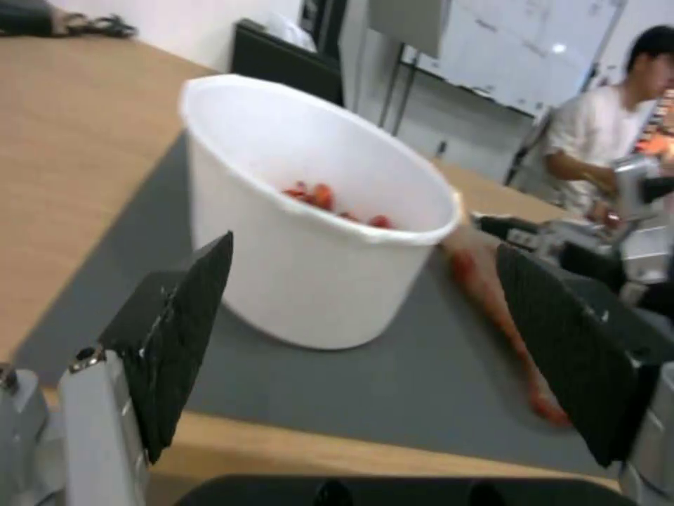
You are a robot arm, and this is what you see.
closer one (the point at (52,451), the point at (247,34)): The point at (52,451).
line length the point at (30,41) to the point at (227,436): 22 in.
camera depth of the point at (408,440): 9 in.
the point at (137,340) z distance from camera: 3 in.
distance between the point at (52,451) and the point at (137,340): 1 in.
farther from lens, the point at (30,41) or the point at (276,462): The point at (30,41).
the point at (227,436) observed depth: 8 in.
